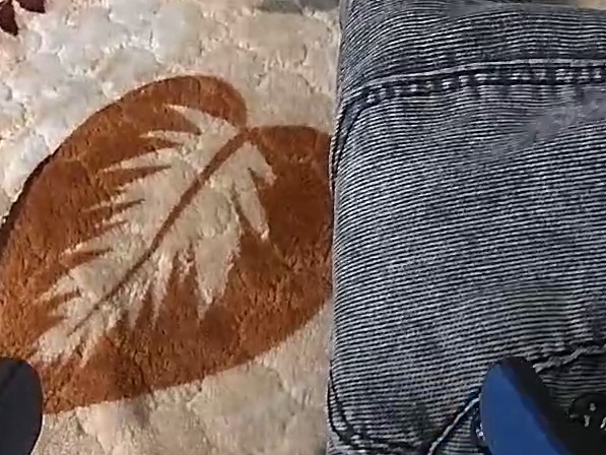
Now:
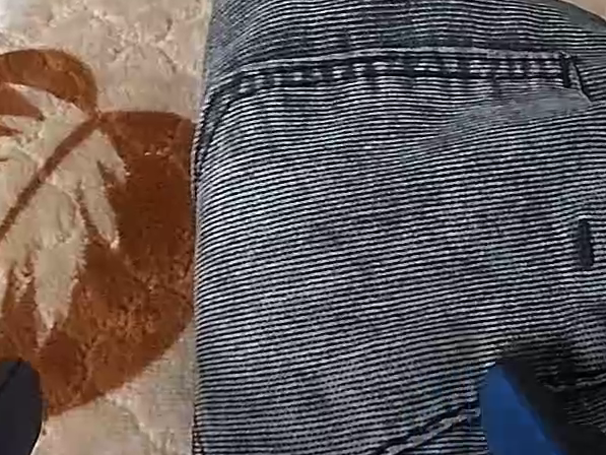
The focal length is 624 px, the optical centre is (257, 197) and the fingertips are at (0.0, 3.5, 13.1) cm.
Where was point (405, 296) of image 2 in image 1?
[503, 261]
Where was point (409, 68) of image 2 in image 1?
[505, 78]
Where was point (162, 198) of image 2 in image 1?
[305, 197]
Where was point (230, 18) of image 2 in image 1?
[357, 44]
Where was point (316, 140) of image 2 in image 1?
[429, 138]
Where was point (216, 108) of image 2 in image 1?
[348, 117]
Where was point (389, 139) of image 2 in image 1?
[489, 136]
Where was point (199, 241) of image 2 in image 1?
[336, 224]
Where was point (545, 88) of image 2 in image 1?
out of view
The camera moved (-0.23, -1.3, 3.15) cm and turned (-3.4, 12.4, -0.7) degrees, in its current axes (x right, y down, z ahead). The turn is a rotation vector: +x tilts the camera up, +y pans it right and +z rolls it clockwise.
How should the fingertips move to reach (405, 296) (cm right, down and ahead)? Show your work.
Match in image 1: (503, 261)
Lens distortion: large, but it has little effect on this depth
Without the rotation = (503, 261) rotated by (3.4, -12.4, 0.7) degrees = (356, 223)
Shift in y = 223 - 296 = -73 px
Pixels from centre = 223 - 197 = 26 px
Depth = (focal length * move down - pixels from centre * move ahead) / shift = (624 * (-1.3) - 26 * 3.15) / (-73) = (-811.2 - 81.9) / (-73) = -893.1 / (-73) = 12.2 cm
Right of the camera = (x - centre x) * depth / focal length = (405 - 257) * 12.2 / 624 = 2.9 cm
Down from the camera = (y - centre y) * depth / focal length = (296 - 197) * 12.2 / 624 = 1.9 cm
Offset = (right, down, depth) - fingertips = (2.9, 1.9, 12.2) - (0.0, 3.5, 13.1) = (2.9, -1.6, -0.9) cm
Between the fingers? maybe
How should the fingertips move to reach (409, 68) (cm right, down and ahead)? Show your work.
Match in image 1: (505, 78)
Lens distortion: too large to triangulate
Estimated depth: about 14.6 cm
Right of the camera: about 3.7 cm
Down from the camera: about -3.1 cm
Offset = (right, down, depth) - fingertips = (3.7, -3.1, 14.6) - (0.0, 3.5, 13.1) = (3.7, -6.6, 1.5) cm
Between the fingers? no
